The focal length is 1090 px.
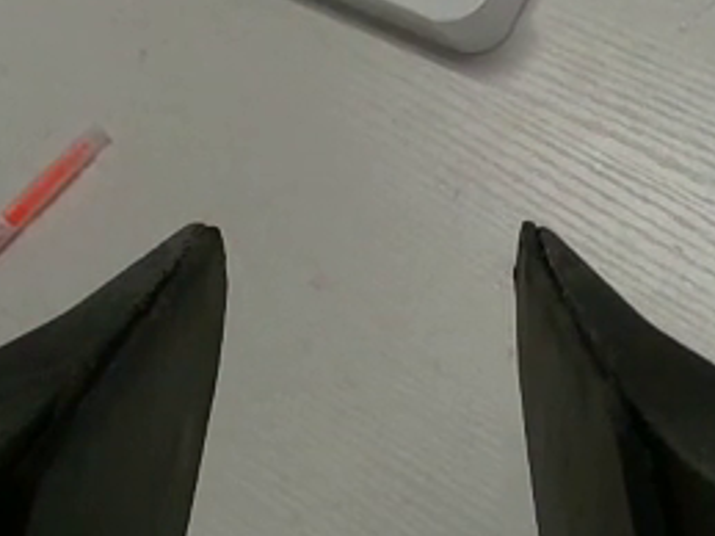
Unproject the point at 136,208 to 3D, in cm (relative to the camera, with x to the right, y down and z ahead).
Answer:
(-8.9, -2.5, 44.2)

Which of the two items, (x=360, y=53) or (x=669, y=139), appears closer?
(x=669, y=139)

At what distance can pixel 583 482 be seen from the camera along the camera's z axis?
97mm

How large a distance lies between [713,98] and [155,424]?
11.85 inches

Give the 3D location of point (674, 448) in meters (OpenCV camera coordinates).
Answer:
(0.022, 0.013, 0.077)

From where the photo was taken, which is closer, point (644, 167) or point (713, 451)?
point (713, 451)

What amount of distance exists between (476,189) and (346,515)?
0.124m

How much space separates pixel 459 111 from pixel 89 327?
12.04 inches

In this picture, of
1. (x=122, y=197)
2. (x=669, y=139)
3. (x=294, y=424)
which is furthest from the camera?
(x=122, y=197)

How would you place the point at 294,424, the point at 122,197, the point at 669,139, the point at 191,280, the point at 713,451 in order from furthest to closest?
the point at 122,197, the point at 294,424, the point at 669,139, the point at 191,280, the point at 713,451

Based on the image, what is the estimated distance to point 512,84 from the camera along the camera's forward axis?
39.4 centimetres

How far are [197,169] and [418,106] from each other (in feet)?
0.309

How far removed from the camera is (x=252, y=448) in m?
0.409

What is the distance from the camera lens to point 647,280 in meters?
0.367

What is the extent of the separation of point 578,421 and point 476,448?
286 millimetres

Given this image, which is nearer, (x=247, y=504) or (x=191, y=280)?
(x=191, y=280)

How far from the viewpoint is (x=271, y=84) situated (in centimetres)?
42.9

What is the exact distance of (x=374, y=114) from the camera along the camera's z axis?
41.1cm

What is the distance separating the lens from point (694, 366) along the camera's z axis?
3.81 inches

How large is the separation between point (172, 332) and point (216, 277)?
28mm

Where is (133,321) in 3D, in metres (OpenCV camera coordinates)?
(-0.022, 0.005, 0.108)

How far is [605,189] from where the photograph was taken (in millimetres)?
376

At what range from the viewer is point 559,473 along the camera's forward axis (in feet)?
0.364
